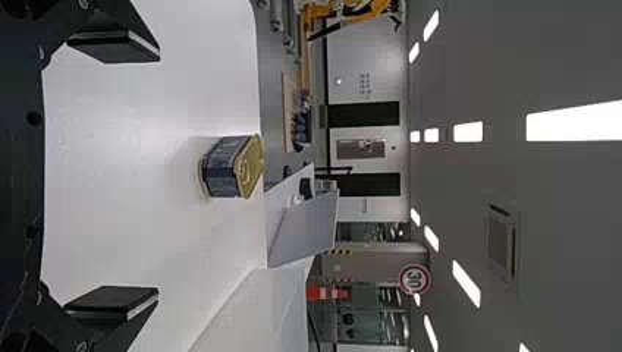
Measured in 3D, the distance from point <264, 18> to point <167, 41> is 14.1 feet.
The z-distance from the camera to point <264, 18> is 13.6 feet.
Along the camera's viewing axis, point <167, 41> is 1.1 feet out.
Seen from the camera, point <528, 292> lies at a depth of 10.7 feet.
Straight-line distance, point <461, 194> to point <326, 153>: 21.2 feet.
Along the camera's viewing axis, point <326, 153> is 37.8 feet out.
